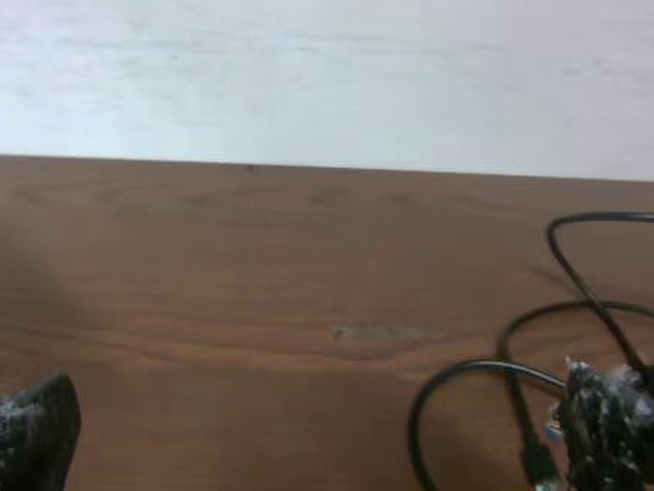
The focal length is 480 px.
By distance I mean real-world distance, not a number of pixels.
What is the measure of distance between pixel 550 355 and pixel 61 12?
60.5 centimetres

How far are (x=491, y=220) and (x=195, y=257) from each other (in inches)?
12.51

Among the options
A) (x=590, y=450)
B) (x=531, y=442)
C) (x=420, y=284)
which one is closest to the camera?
(x=590, y=450)

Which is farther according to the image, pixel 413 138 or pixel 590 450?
pixel 413 138

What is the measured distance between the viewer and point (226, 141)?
2.020ft

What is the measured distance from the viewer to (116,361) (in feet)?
1.07

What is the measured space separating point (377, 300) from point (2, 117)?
0.54 meters

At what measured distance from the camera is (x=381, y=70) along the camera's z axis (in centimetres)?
57.4

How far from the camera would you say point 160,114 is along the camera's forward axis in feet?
1.95

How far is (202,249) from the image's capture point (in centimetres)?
45.2

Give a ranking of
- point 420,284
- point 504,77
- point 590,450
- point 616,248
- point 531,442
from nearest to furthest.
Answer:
point 590,450, point 531,442, point 420,284, point 616,248, point 504,77

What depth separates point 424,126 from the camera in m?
0.61

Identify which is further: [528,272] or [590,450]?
[528,272]

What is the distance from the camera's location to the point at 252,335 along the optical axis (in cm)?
35.7

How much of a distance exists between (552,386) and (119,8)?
56.8 centimetres

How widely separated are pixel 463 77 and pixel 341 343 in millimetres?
384

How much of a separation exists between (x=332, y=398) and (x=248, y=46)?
0.42m

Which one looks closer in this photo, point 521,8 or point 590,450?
point 590,450

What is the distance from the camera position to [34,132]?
0.60 metres

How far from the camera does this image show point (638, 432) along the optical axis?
0.247 ft

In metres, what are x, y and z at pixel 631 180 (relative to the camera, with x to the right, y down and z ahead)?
(0.401, -0.086, 0.648)

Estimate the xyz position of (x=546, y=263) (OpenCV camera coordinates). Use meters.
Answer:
(0.209, 0.017, 0.465)

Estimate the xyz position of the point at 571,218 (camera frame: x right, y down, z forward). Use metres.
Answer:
(0.271, -0.029, 0.542)
